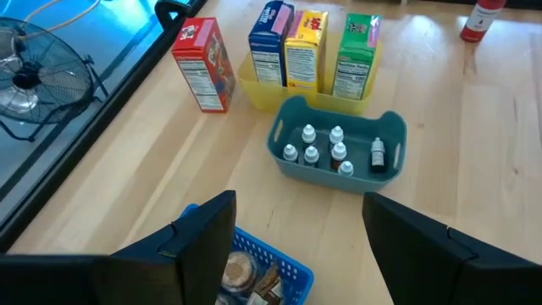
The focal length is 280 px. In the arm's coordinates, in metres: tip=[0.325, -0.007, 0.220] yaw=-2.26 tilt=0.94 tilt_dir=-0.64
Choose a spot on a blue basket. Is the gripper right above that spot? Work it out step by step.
Blue basket: pixel (296, 274)
Spot straight below the gripper: (298, 281)
Error right in the picture ≈ -0.002 m
Error up in the picture ≈ 0.007 m
Picture right, in the arm's axes = (cos(yaw), sin(yaw)) = (cos(-2.26), sin(-2.26)) = (-0.636, -0.772)
Picture up, in the arm's axes = (-sin(yaw), cos(yaw)) = (0.772, -0.636)
Move = error right × picture right + error up × picture up = -0.002 × (-0.636, -0.772) + 0.007 × (0.772, -0.636) = (0.007, -0.003) m
New position = tip + move = (0.325, -0.007) + (0.007, -0.003) = (0.332, -0.010) m
Distance to move = √(0.007² + (-0.003)²) = 0.008 m
Lined up (within 0.02 m)? 0.008 < 0.02, so yes
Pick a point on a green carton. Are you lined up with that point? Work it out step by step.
Green carton: pixel (362, 28)
Spot straight below the gripper: (298, 281)
Error right in the picture ≈ 0.087 m
Error up in the picture ≈ 0.253 m
Picture right, in the arm's axes = (cos(yaw), sin(yaw)) = (cos(-2.26), sin(-2.26)) = (-0.636, -0.772)
Picture up, in the arm's axes = (-sin(yaw), cos(yaw)) = (0.772, -0.636)
Move = error right × picture right + error up × picture up = 0.087 × (-0.636, -0.772) + 0.253 × (0.772, -0.636) = (0.140, -0.228) m
New position = tip + move = (0.325, -0.007) + (0.140, -0.228) = (0.465, -0.235) m
Distance to move = √(0.140² + (-0.228)²) = 0.268 m
Lined up (within 0.02 m)? 0.268 ≥ 0.02, so no
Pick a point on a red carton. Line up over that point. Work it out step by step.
Red carton: pixel (198, 51)
Spot straight below the gripper: (298, 281)
Error right in the picture ≈ -0.111 m
Error up in the picture ≈ 0.251 m
Picture right, in the arm's axes = (cos(yaw), sin(yaw)) = (cos(-2.26), sin(-2.26)) = (-0.636, -0.772)
Picture up, in the arm's axes = (-sin(yaw), cos(yaw)) = (0.772, -0.636)
Move = error right × picture right + error up × picture up = -0.111 × (-0.636, -0.772) + 0.251 × (0.772, -0.636) = (0.264, -0.074) m
New position = tip + move = (0.325, -0.007) + (0.264, -0.074) = (0.589, -0.081) m
Distance to move = √(0.264² + (-0.074)²) = 0.274 m
Lined up before the move (within 0.02 m)? 0.274 ≥ 0.02, so no
